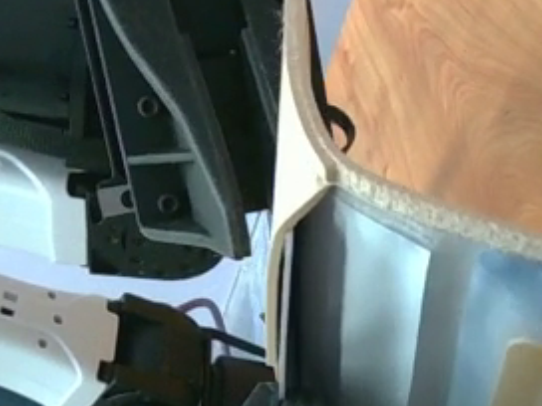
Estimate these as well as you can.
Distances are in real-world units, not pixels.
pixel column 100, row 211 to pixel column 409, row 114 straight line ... 22 cm
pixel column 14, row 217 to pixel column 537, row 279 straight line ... 33 cm
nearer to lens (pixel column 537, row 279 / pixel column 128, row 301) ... pixel column 537, row 279
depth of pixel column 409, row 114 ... 52 cm
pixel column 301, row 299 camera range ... 13 cm
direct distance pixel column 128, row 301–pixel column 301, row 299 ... 43 cm
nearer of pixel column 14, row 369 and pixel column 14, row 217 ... pixel column 14, row 217
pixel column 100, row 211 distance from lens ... 39 cm
